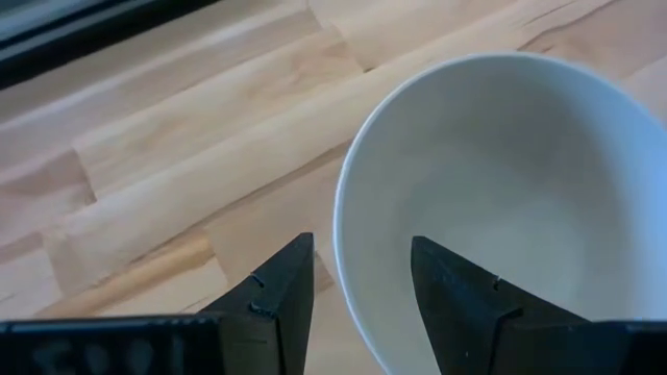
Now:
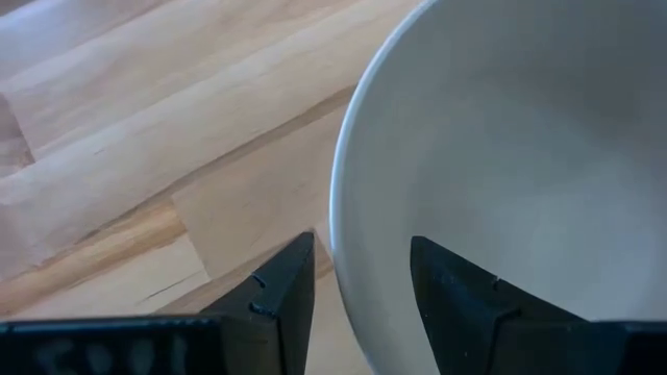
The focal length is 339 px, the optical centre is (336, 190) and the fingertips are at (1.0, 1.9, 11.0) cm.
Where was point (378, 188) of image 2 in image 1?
[368, 217]
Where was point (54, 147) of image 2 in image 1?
[112, 189]
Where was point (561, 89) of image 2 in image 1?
[499, 145]
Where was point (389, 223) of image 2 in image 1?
[377, 244]
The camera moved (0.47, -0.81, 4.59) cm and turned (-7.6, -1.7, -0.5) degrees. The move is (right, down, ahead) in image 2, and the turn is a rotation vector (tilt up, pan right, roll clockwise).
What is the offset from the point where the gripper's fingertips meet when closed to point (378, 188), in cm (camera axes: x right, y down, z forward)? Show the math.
Same point in image 1: (368, 217)
Lens distortion: small
Corrected for the turn = (368, 217) rotated by (7.6, 1.7, 0.5) degrees = (378, 172)
Disparity in y = 172 - 188 = -16 px
Pixels from centre = 172 - 190 = -18 px
Depth = (focal length * move down - pixels from centre * move ahead) / disparity = (339 * (-0.81) - (-18) * 4.59) / (-16) = (-274.59 - (-82.62)) / (-16) = -191.97 / (-16) = 12.0 cm
Right of the camera = (x - centre x) * depth / focal length = (378 - 336) * 12.0 / 339 = 1.5 cm
Down from the camera = (y - centre y) * depth / focal length = (188 - 190) * 12.0 / 339 = -0.1 cm
Offset = (right, down, depth) - fingertips = (1.5, -0.1, 12.0) - (1.0, 1.9, 11.0) = (0.5, -2.0, 1.0) cm
Would the fingertips close on that exact spot? no
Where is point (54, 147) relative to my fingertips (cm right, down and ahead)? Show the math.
Same point in image 1: (112, 189)
Lens distortion: small
Corrected for the turn = (112, 189) rotated by (7.6, 1.7, 0.5) degrees = (124, 142)
Disparity in x = 124 - 54 = 70 px
Pixels from centre = 124 - 336 = -212 px
Depth = (focal length * move right - pixels from centre * move ahead) / disparity = (339 * 0.47 - (-212) * 4.59) / 70 = (159.33 - (-973.08)) / 70 = 1132.41 / 70 = 16.2 cm
Right of the camera: about -13.7 cm
Down from the camera: about -2.1 cm
Offset = (right, down, depth) - fingertips = (-13.7, -2.1, 16.2) - (1.0, 1.9, 11.0) = (-14.7, -4.0, 5.2) cm
Would the fingertips close on that exact spot? no
